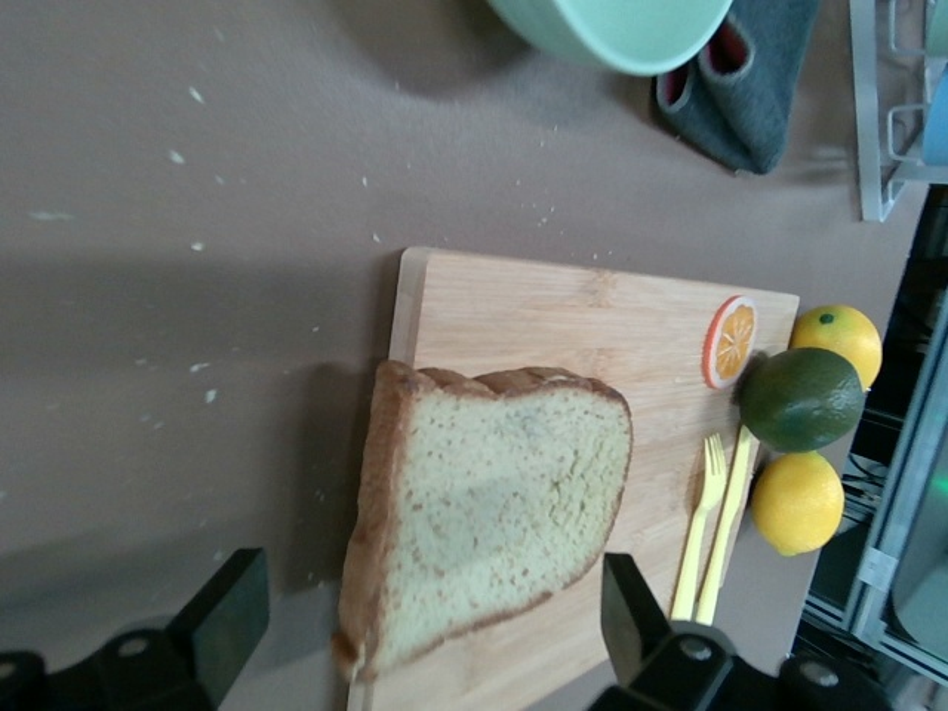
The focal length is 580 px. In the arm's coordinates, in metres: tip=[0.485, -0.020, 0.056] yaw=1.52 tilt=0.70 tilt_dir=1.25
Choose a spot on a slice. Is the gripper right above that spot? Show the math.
Slice: pixel (492, 488)
Going straight down, the gripper lands at: (373, 513)
Offset right in the picture ~ 0.049 m
Offset up in the picture ~ -0.007 m (measured in the arm's xy plane; from this camera angle, the point appears above the landing spot)
Picture right, in the arm's axes = (cos(yaw), sin(yaw)) = (cos(1.52), sin(1.52)) = (0.051, 0.999)
Picture up, in the arm's axes = (-sin(yaw), cos(yaw)) = (-0.999, 0.051)
Move = offset right * picture right + offset up * picture up = 0.049 * (0.051, 0.999) + (-0.007) * (-0.999, 0.051) = (0.009, 0.049) m
New position = tip + move = (0.485, -0.020) + (0.009, 0.049) = (0.494, 0.029) m
Length of the move = sqrt(0.009**2 + 0.049**2) = 0.050 m
Lined up (within 0.02 m)? 0.050 >= 0.02, so no
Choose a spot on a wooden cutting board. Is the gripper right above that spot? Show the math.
Wooden cutting board: pixel (476, 314)
Going straight down, the gripper lands at: (373, 513)
Offset right in the picture ~ 0.055 m
Offset up in the picture ~ 0.058 m
Picture right, in the arm's axes = (cos(yaw), sin(yaw)) = (cos(1.52), sin(1.52)) = (0.051, 0.999)
Picture up, in the arm's axes = (-sin(yaw), cos(yaw)) = (-0.999, 0.051)
Move = offset right * picture right + offset up * picture up = 0.055 * (0.051, 0.999) + 0.058 * (-0.999, 0.051) = (-0.055, 0.058) m
New position = tip + move = (0.485, -0.020) + (-0.055, 0.058) = (0.430, 0.038) m
Length of the move = sqrt((-0.055)**2 + 0.058**2) = 0.080 m
Lined up (within 0.02 m)? 0.080 >= 0.02, so no
